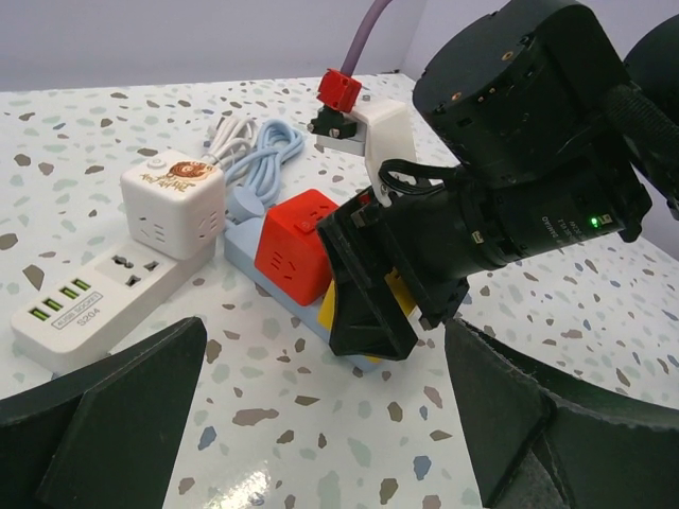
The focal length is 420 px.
lateral gap from the jaws to the pale blue power strip seen at column 241, row 238 = left: 0.082 metres
fingertip-to-red plug adapter seen at column 291, row 257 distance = 0.164 metres
hand lateral shift for the white power strip seen at column 76, row 320 = left: 0.166 metres
